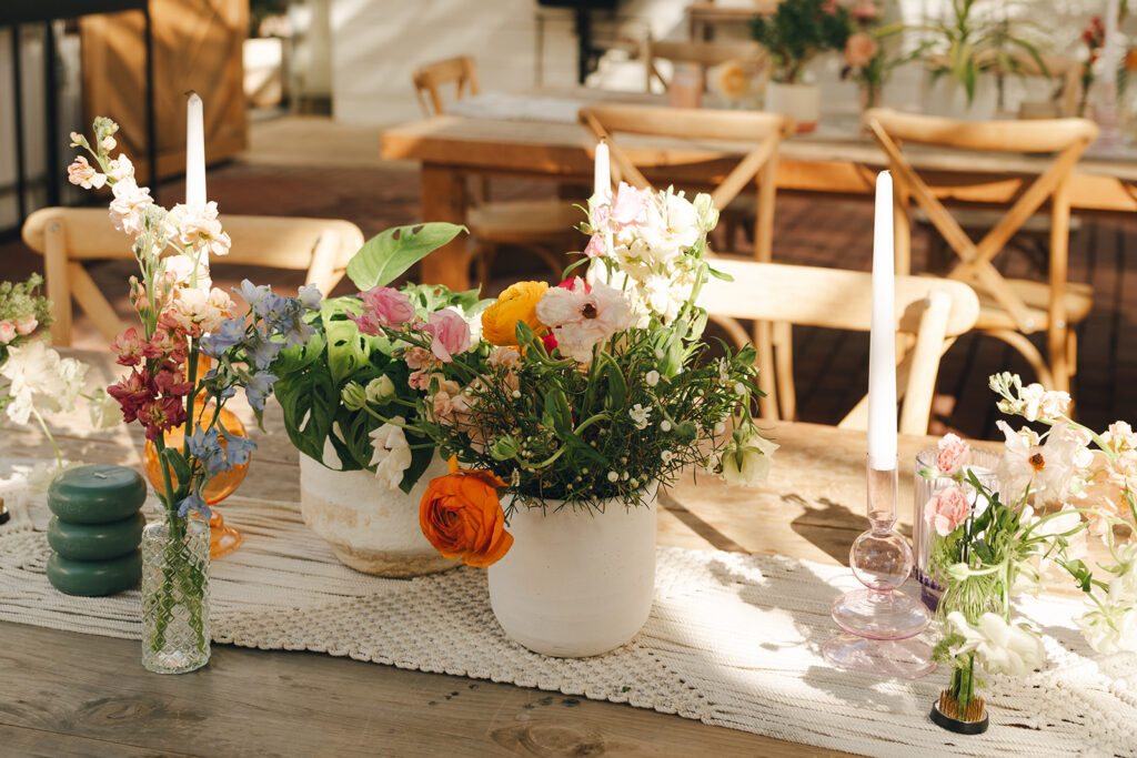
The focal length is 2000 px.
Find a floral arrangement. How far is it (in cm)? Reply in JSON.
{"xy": [572, 382], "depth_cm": 147.5}
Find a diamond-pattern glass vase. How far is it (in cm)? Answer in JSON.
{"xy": [175, 596], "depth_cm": 153.4}
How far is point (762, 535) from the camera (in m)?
1.84
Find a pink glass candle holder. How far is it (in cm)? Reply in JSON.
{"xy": [882, 597], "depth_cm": 159.1}
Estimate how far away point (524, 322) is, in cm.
148.6
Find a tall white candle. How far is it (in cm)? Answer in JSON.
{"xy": [883, 335], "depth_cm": 151.8}
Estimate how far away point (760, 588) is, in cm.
172.3
